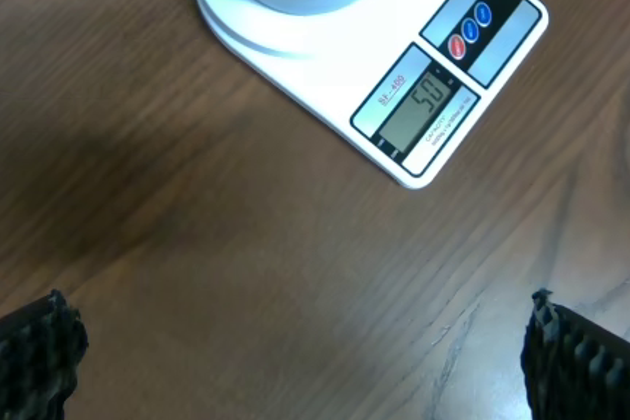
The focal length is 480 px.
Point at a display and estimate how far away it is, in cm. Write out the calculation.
Position in the image: (422, 105)
Edges: (390, 144), (441, 80)
Apparent size = sqrt((441 - 390)^2 + (144 - 80)^2) = 82 px
Physical size: about 5.3 cm
Depth = focal length * physical size / apparent size = 480 * 5.3 / 82 = 31.0 cm
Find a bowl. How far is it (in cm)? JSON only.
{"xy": [289, 0], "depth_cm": 25.3}
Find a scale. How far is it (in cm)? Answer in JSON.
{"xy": [395, 64], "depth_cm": 29.4}
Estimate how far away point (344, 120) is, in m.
0.29
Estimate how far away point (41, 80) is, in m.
0.32
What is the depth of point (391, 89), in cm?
29.1
